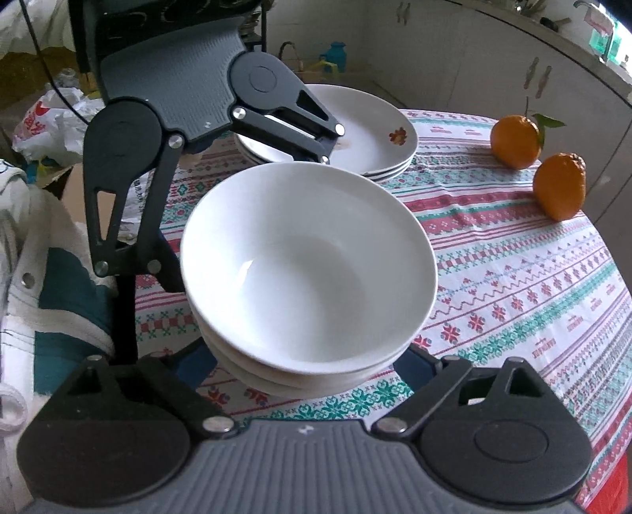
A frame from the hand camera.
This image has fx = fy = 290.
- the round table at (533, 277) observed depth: 9.1 inches
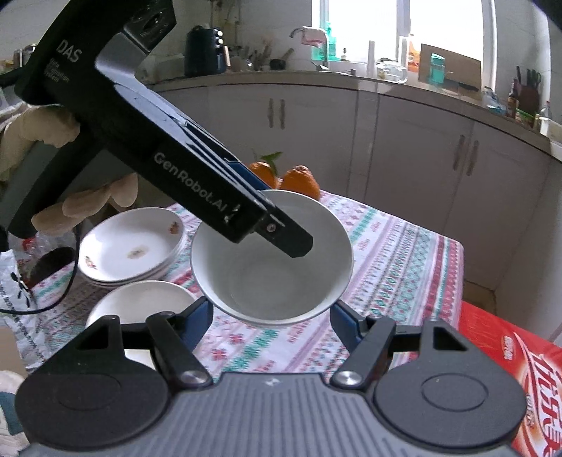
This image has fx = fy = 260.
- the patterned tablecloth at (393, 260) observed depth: 15.4 inches
